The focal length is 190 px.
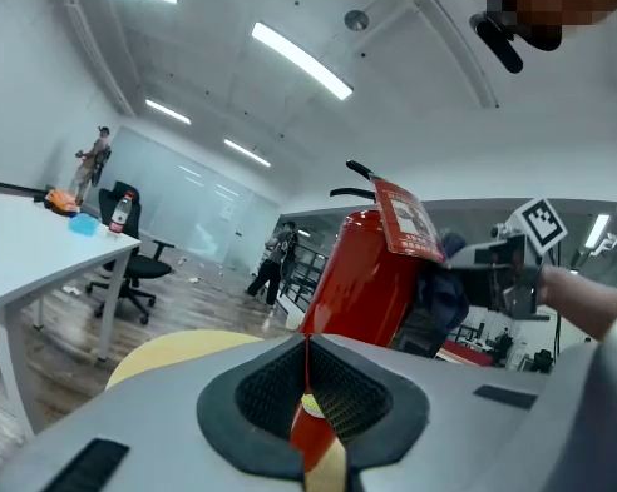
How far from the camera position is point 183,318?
1672 mm

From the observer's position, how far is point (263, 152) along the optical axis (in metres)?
4.964

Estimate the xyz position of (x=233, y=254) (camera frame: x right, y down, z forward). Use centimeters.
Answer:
(-208.5, 25.1, 509.9)

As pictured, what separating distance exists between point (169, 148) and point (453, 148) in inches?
238.64

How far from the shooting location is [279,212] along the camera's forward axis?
5.684 meters

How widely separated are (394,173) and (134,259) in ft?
10.669

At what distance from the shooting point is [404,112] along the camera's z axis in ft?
7.839

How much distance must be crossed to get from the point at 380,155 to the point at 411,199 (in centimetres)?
319.5

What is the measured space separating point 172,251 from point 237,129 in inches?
138.94

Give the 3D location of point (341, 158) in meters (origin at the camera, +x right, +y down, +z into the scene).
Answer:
(0.734, -1.933, 3.921)

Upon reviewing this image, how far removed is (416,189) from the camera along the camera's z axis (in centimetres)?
211.0

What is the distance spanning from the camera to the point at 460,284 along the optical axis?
0.216 m

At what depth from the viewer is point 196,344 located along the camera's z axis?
0.422 meters

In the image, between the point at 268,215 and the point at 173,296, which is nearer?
the point at 173,296

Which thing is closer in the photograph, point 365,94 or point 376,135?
point 365,94

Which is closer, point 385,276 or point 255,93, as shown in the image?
point 385,276

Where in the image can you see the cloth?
(445, 298)

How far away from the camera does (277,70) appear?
2.478 meters
